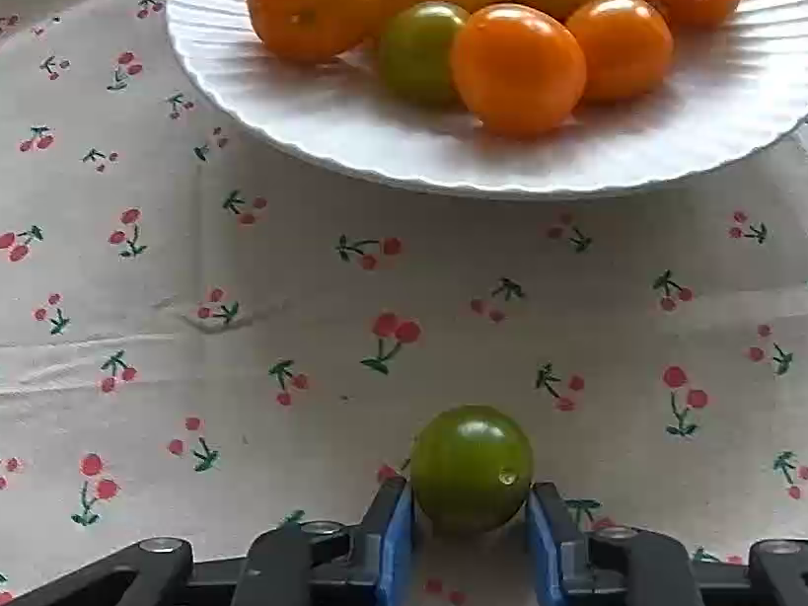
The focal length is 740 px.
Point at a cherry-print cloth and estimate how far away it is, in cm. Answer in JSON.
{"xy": [70, 319], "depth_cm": 19.0}
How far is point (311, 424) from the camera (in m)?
0.18
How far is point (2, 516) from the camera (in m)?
0.16
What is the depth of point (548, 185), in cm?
15.9
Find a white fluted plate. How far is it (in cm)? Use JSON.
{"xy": [749, 79], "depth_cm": 19.6}
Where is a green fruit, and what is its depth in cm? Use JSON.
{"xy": [470, 471], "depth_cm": 15.0}
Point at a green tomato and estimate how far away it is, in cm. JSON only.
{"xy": [415, 42], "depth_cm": 18.5}
